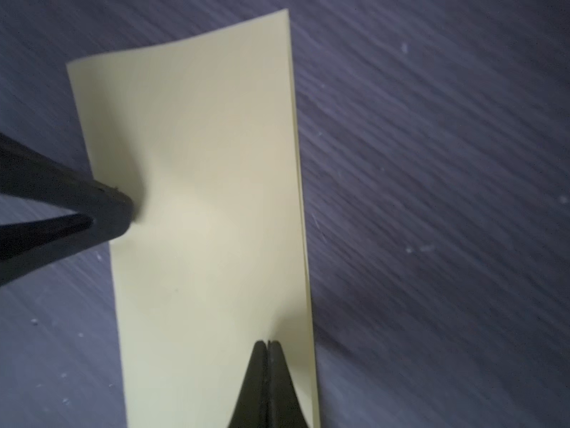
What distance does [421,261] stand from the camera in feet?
0.287

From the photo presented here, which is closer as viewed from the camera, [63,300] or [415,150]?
[415,150]

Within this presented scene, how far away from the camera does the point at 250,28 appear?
0.086 meters

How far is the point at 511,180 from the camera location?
7.9 centimetres

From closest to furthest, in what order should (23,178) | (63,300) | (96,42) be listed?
(23,178)
(96,42)
(63,300)

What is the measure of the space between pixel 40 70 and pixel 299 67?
121 millimetres

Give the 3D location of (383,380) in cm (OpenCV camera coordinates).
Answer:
(3.9, 6.2, 9.7)

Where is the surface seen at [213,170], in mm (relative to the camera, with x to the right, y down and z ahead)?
(-29, -16, 96)

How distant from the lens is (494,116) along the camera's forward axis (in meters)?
0.077

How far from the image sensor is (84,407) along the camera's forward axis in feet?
0.436

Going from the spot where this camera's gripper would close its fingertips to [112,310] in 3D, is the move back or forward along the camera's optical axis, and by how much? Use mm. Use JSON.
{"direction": "forward", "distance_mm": 23}

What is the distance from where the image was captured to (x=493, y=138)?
78 millimetres

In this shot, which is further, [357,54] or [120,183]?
[120,183]

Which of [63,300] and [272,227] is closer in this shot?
[272,227]

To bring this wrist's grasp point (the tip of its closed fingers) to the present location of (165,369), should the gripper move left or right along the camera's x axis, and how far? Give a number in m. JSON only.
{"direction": "left", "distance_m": 0.054}

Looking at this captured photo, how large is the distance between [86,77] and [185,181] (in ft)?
0.208

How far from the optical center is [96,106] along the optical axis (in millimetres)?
102

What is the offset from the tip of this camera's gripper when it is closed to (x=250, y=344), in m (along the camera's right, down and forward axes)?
(-0.010, 0.003, 0.012)

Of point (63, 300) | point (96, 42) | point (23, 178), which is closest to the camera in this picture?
point (23, 178)

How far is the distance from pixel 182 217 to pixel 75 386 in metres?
0.125

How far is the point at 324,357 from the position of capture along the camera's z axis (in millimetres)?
100

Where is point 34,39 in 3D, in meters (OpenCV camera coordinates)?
(-0.115, -0.075, 0.104)

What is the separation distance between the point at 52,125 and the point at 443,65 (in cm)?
16.3

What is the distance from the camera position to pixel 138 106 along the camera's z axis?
98mm

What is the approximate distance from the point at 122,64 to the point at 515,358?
0.182m

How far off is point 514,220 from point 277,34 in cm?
9.7

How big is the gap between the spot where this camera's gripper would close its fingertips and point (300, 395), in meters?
0.029
